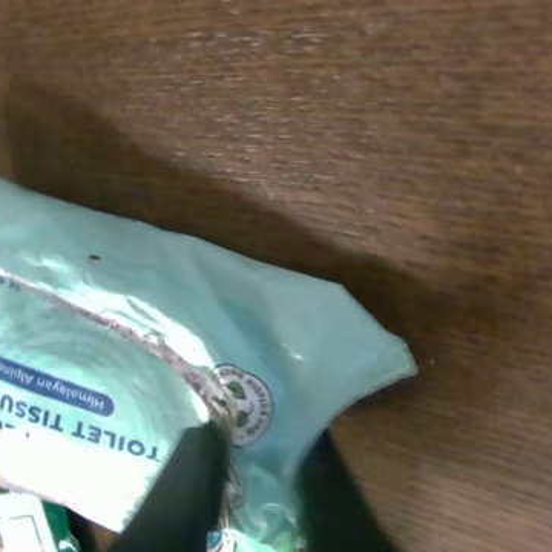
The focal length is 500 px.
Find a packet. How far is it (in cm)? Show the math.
Location: (86, 285)
Edges: (90, 516), (183, 234)
Span in pixels = sqrt((183 - 90)**2 + (516 - 234)**2) = 297 px
Physical span ~ 6.3 cm
Distance = focal length * physical span / span in pixels = 500 * 6.3 / 297 = 10.6 cm
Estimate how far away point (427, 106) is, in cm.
7.6
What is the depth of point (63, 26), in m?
0.11
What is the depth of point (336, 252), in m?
0.09
